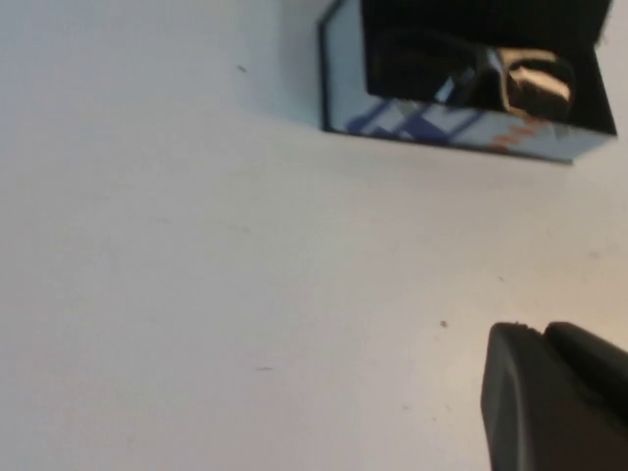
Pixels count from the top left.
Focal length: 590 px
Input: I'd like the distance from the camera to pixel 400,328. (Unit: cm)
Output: 25.0cm.
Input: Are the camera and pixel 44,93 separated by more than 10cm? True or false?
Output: true
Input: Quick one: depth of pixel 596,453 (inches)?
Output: Roughly 2.5in.
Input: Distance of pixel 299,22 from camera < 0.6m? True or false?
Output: true
